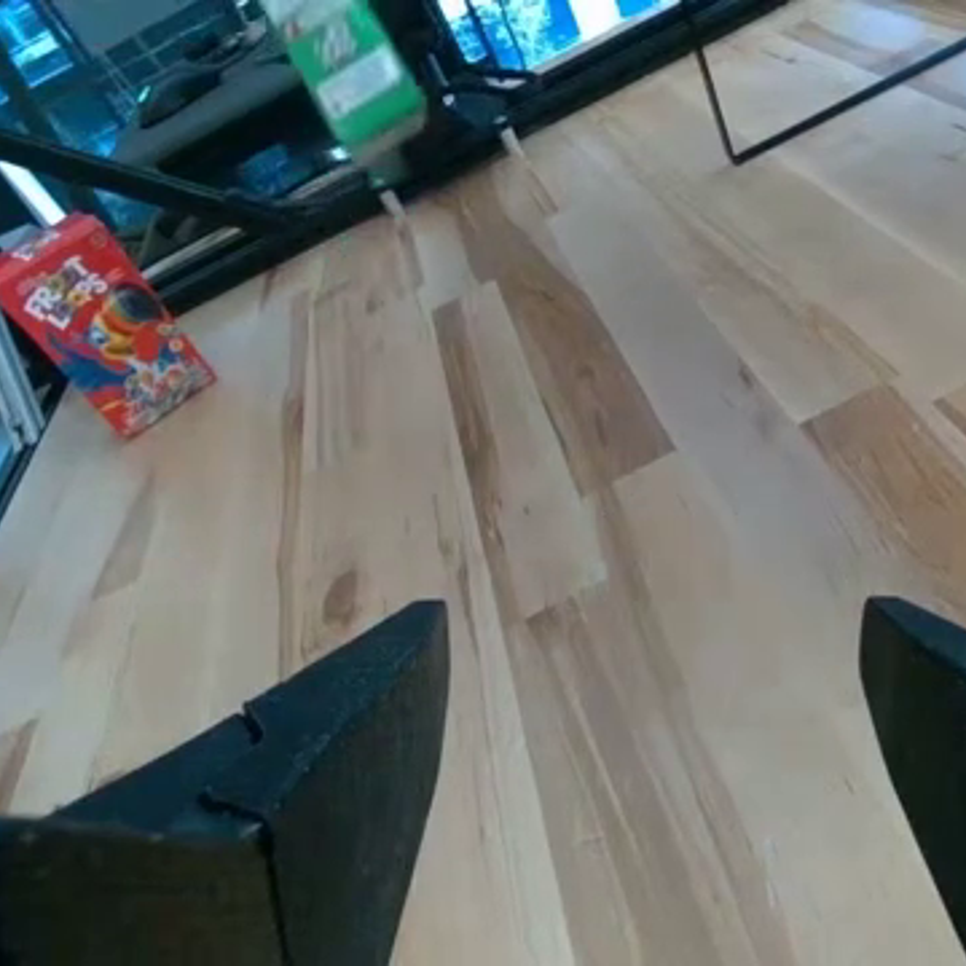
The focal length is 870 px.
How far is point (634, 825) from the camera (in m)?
0.244
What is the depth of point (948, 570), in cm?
26.3
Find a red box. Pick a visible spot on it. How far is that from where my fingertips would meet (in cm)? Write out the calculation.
Where the fingertips would meet: at (666, 631), depth ≈ 10.9 cm
Red box: at (68, 285), depth ≈ 52.5 cm
Ahead = object depth − fingertip depth = 52.5 − 10.9 = 41.6 cm
Right of the fingertips ≈ -32.3 cm
Down from the fingertips ≈ -13.8 cm
Straight-line distance = √(ahead² + right² + down²) = √(41.6² + (-32.3)² + (-13.8)²) = 54.4 cm
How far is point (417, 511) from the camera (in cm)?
39.3
